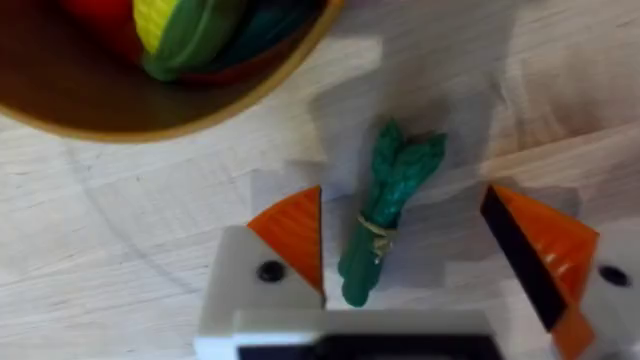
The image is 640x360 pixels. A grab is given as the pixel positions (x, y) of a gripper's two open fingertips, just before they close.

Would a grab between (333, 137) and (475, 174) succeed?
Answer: Yes

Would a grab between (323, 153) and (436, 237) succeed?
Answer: Yes

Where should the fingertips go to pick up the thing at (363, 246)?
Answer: [[341, 199], [416, 219]]

